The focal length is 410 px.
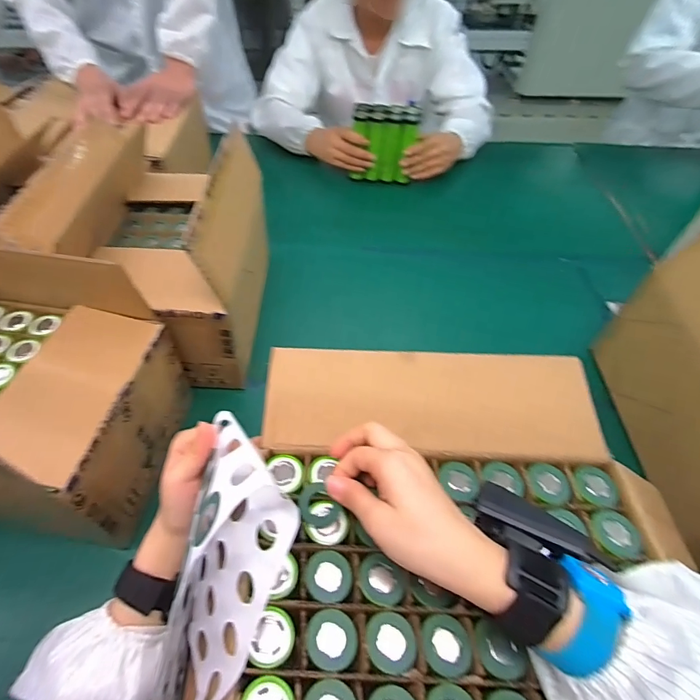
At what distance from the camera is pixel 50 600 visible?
54.4cm

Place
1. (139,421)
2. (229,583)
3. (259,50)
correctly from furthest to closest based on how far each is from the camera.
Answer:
(259,50) → (139,421) → (229,583)

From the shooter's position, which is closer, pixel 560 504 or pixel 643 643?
pixel 643 643

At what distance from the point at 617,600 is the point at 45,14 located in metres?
1.143

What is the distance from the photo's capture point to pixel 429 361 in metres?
0.399

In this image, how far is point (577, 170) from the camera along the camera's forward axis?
36.13 inches

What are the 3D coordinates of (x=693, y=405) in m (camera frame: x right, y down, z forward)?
(0.363, 0.056, 0.472)

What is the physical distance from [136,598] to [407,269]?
70.4cm

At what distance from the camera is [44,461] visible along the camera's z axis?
39.5 centimetres

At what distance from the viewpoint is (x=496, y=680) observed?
0.279m

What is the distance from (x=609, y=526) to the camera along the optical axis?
345 millimetres

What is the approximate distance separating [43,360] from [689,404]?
2.208ft

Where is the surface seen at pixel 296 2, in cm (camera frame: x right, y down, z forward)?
(-15.9, -101.7, 113.1)

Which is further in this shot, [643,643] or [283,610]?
[283,610]

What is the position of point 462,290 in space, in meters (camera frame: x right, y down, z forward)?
(0.214, -0.119, 0.811)

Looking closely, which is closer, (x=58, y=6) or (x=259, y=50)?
(x=58, y=6)

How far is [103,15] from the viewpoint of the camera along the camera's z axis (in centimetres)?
80.2

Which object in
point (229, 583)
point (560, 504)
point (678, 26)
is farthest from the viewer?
point (678, 26)

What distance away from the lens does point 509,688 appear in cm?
27.8

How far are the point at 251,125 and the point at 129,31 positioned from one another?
0.321m

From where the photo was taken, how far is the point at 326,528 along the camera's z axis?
32.3 cm

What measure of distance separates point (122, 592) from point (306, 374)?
0.227 metres

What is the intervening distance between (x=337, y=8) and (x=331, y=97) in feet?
0.620
